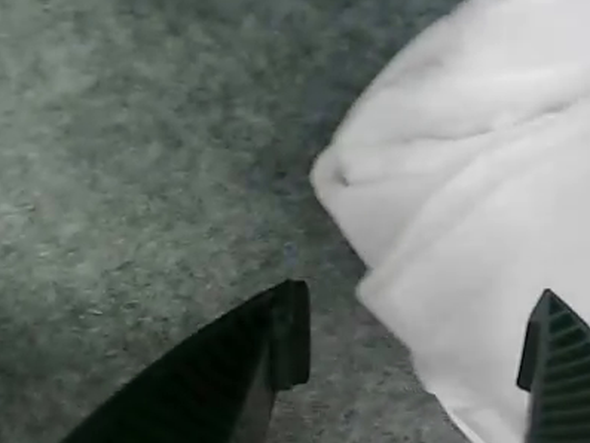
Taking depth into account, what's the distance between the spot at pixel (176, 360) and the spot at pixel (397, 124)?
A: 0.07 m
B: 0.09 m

A

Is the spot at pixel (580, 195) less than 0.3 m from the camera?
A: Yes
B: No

A

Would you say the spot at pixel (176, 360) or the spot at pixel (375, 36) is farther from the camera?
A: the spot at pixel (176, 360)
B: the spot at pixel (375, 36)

B

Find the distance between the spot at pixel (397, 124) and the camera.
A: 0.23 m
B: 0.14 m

B

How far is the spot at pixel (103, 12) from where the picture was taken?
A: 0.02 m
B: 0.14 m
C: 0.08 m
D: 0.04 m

B

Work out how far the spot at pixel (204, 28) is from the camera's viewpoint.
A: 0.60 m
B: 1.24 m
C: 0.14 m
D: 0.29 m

C

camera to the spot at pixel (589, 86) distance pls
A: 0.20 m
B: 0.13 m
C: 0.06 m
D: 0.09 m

B

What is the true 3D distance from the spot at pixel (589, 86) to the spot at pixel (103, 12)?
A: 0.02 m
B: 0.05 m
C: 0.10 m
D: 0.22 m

C

